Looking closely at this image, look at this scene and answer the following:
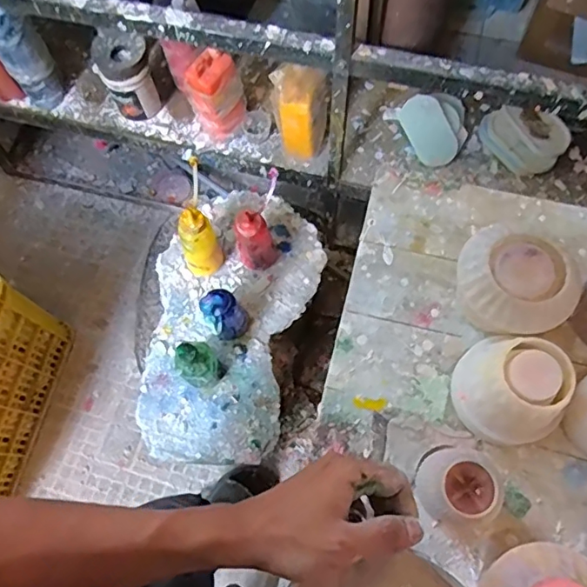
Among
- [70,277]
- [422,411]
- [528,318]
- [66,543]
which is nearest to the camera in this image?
[66,543]

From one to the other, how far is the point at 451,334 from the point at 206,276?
1.841 ft

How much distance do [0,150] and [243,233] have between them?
111.1 centimetres

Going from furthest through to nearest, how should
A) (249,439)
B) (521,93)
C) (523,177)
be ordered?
(523,177)
(249,439)
(521,93)

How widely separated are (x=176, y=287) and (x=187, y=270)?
43 millimetres

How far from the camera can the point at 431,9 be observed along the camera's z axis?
1.242 metres

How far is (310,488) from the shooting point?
35.3 centimetres

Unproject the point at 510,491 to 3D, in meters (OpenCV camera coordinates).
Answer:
(0.239, 0.219, 0.584)

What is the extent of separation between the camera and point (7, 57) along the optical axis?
1.150 meters

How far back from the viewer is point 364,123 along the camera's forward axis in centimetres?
124.6

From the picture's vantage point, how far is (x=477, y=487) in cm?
51.9

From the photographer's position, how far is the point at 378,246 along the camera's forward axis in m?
0.690

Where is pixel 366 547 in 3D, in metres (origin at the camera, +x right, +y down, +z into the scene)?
(0.046, 0.159, 0.332)

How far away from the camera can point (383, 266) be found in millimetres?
680

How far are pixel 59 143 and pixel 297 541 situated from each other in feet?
5.300

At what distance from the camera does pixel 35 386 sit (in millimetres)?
1303

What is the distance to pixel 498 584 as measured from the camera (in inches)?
18.73

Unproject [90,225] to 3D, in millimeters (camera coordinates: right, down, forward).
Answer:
(-587, -196, 1547)

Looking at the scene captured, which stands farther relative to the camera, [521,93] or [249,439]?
[249,439]

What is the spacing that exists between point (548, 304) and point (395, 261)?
0.641 feet

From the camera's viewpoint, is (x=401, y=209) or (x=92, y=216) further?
(x=92, y=216)

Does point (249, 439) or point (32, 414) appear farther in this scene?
point (32, 414)

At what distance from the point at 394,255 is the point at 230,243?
48.8 centimetres
